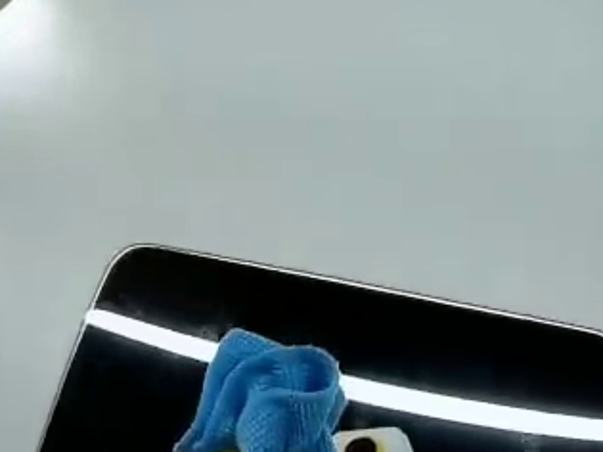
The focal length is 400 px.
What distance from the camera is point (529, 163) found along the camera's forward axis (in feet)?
0.578

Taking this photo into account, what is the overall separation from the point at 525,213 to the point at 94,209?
21.9 cm

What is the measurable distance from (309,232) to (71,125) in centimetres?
20.3

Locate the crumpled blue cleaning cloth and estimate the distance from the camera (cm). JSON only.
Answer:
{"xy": [267, 395], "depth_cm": 10.3}

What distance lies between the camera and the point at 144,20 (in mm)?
328

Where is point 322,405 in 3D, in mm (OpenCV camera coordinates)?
(7, 50, 106)

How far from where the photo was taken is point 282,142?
0.669 ft

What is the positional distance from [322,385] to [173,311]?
0.076 m

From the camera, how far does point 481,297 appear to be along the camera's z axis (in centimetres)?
14.5

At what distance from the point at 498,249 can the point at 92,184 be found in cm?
21.6

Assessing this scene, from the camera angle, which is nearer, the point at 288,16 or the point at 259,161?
the point at 259,161

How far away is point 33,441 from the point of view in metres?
0.135

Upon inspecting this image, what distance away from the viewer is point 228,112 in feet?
0.737

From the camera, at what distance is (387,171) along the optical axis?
18.4cm

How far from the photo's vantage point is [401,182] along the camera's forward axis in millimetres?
180

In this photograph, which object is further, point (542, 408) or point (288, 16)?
point (288, 16)

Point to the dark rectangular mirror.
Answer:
[485,366]

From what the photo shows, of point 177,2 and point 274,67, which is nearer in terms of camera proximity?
point 274,67

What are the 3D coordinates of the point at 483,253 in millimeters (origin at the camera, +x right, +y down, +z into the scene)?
(76, 9, 155)
